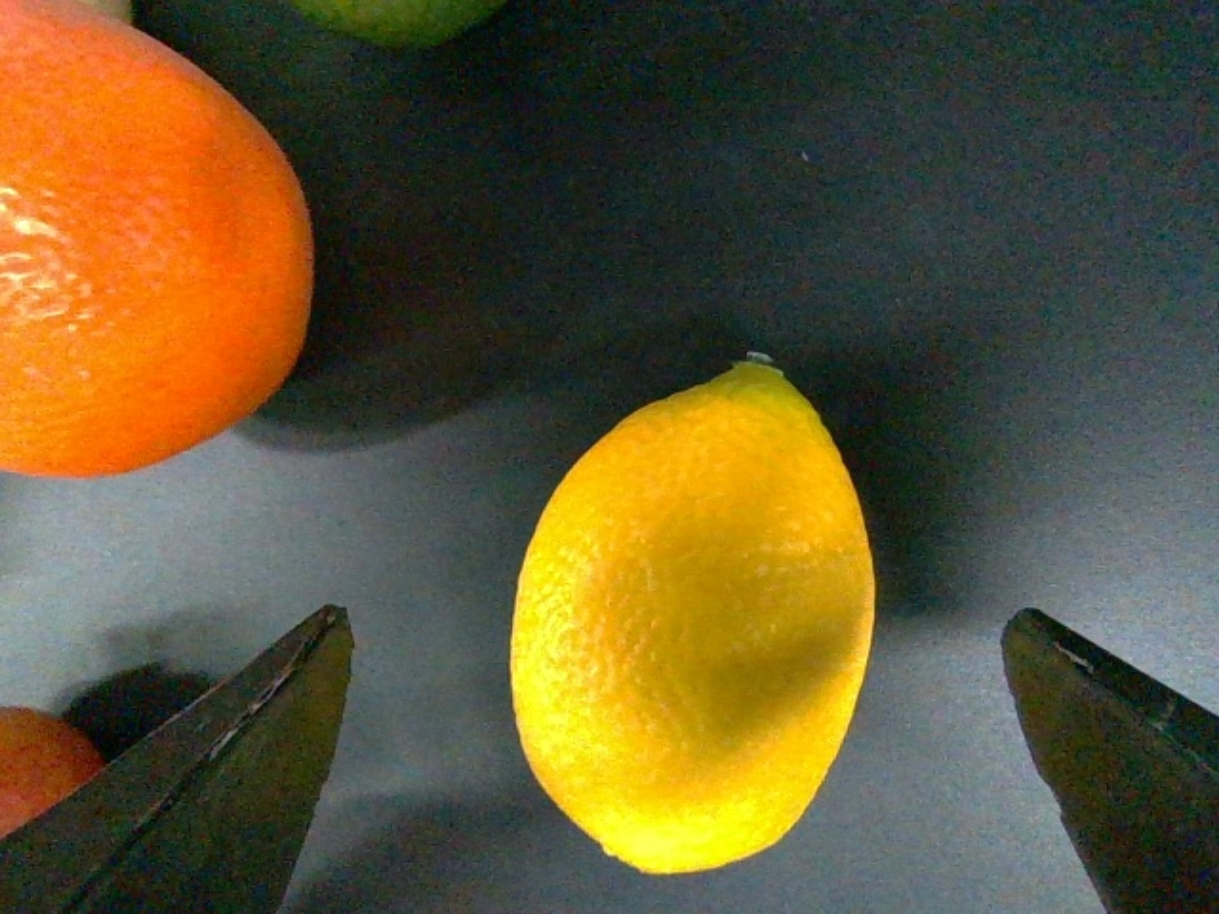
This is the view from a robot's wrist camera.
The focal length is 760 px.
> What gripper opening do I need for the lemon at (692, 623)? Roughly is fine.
6 cm
